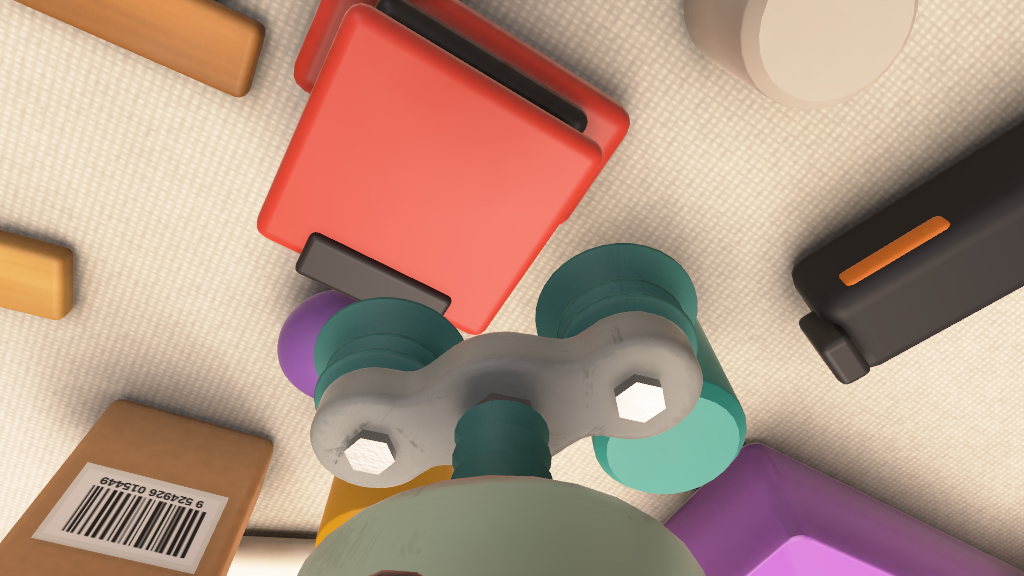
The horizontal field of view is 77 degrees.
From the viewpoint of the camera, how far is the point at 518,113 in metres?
0.217

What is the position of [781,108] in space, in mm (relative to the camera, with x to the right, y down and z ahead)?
(119, -79, 283)

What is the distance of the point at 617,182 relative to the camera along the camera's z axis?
299 millimetres

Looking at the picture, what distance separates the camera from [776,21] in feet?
0.629

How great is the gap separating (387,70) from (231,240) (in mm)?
146

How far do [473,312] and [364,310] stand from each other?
0.132 meters

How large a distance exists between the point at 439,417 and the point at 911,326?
0.258m

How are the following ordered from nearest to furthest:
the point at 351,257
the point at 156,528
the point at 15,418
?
the point at 351,257
the point at 156,528
the point at 15,418

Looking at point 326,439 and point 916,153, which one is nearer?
point 326,439

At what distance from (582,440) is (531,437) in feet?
0.949

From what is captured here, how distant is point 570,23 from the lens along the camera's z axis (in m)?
0.264

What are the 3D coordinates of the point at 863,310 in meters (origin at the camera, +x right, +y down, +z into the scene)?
(0.154, 0.010, 0.280)

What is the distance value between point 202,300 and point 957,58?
367 millimetres

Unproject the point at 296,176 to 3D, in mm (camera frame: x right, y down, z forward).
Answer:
(-77, -40, 228)

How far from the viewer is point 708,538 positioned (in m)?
0.371

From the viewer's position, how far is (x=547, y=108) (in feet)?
0.801

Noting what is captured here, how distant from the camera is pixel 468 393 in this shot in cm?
10.8

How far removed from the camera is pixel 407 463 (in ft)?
0.382

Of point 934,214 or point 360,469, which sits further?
point 934,214

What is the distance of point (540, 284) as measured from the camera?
32.5cm

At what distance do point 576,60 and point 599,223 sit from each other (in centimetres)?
7.7

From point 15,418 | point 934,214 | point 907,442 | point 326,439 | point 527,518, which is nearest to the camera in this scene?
point 527,518

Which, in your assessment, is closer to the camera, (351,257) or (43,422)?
(351,257)
